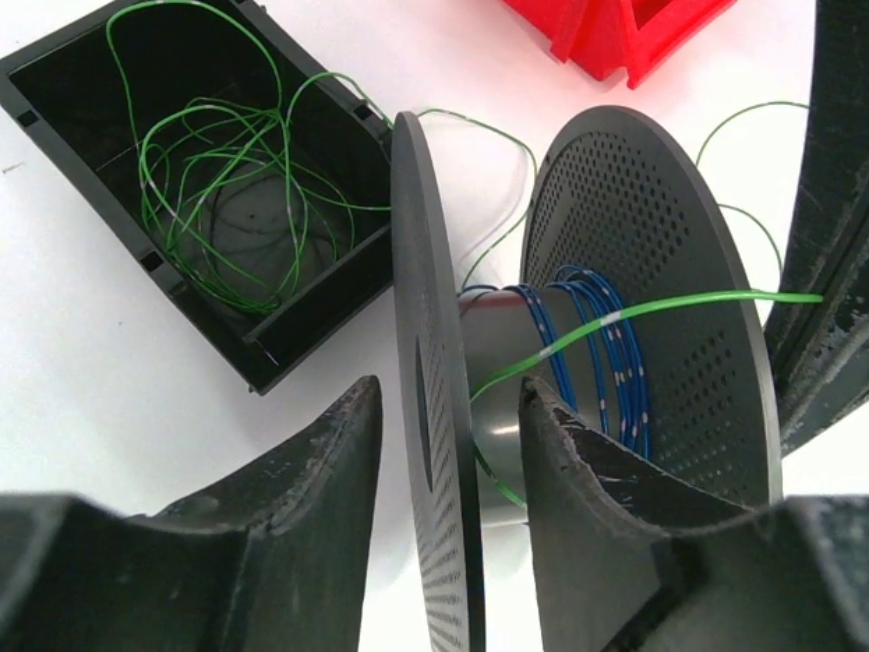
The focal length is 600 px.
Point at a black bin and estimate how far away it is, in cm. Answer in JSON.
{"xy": [193, 59], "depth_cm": 32.2}
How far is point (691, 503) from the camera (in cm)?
7.4
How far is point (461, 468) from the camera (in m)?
0.117
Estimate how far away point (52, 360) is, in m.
0.300
